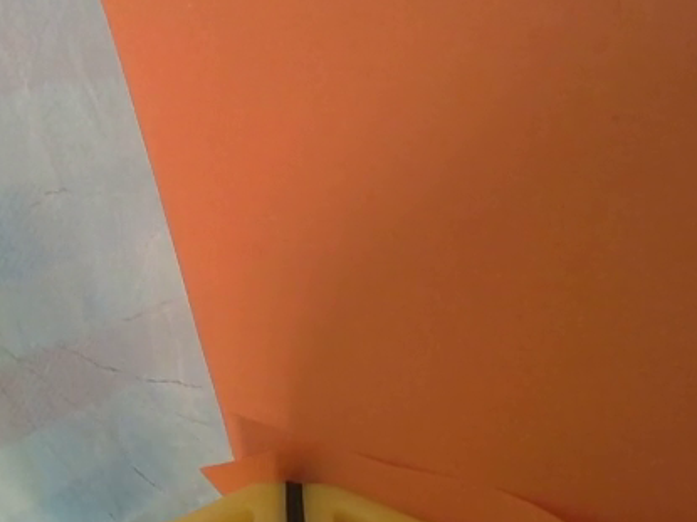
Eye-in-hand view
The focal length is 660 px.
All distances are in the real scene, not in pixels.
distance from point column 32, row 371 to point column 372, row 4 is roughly 13.0 cm
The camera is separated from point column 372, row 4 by 6.3 cm.
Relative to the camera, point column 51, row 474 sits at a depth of 16.6 cm.
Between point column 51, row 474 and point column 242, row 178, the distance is 12.6 cm.
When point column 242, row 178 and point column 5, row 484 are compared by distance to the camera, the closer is point column 242, row 178.
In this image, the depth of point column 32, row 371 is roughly 15.3 cm.
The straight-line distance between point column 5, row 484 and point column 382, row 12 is 20.3 cm.
